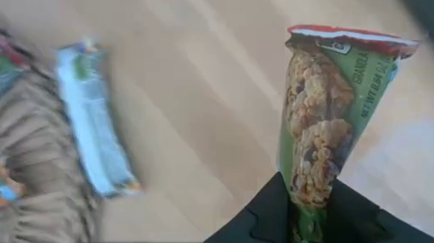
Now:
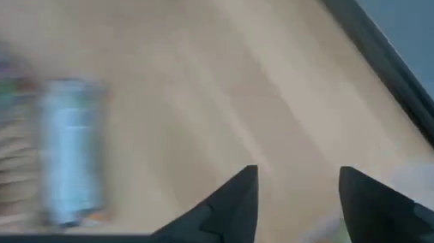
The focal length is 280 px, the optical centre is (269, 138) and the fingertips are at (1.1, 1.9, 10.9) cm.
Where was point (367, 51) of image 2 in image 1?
out of view
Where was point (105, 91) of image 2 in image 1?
[109, 50]
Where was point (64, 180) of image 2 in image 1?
[92, 155]
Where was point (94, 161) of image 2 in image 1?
[114, 128]
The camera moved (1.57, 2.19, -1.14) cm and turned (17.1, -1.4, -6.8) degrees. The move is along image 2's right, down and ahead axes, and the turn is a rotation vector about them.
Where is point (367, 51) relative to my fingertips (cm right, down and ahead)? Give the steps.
In image 1: out of view, so can't triangulate
Depth by eye ≈ 30.4 cm
Right of the camera = (x - centre x) * depth / focal length = (367 - 269) * 30.4 / 280 = 10.6 cm
Down from the camera = (y - centre y) * depth / focal length = (51 - 138) * 30.4 / 280 = -9.4 cm
Offset = (right, down, depth) - fingertips = (10.6, -9.4, 30.4) - (1.1, 1.9, 10.9) = (9.5, -11.3, 19.5) cm
Between the fingers? no
